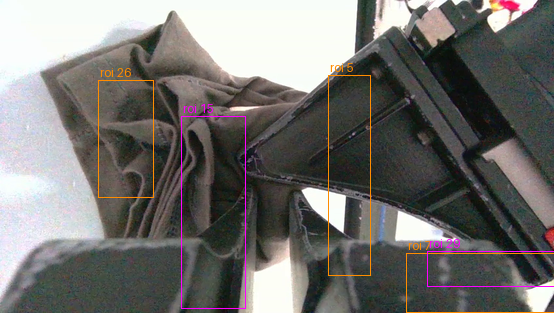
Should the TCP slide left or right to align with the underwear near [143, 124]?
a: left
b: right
a

